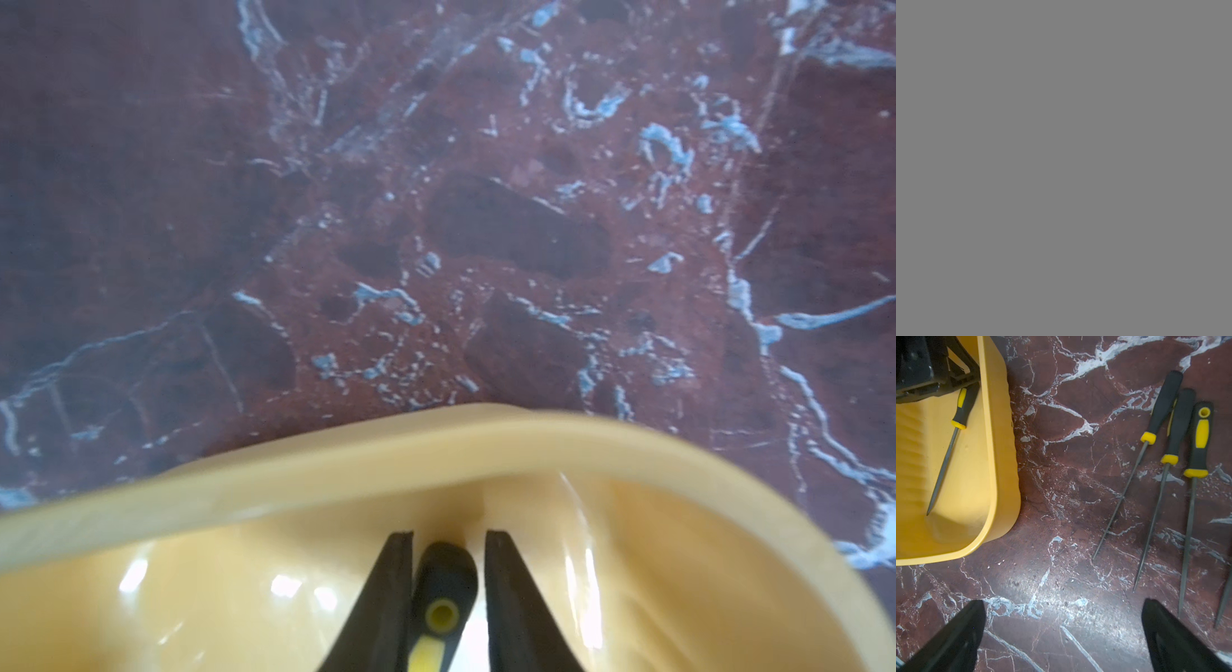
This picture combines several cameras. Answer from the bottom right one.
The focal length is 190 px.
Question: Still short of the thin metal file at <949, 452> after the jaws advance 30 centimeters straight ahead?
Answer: Nope.

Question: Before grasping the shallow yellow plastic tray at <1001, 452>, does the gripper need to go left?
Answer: Yep.

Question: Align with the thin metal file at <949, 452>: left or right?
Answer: left

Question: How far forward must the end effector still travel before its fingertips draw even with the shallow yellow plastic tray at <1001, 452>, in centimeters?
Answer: 11.1

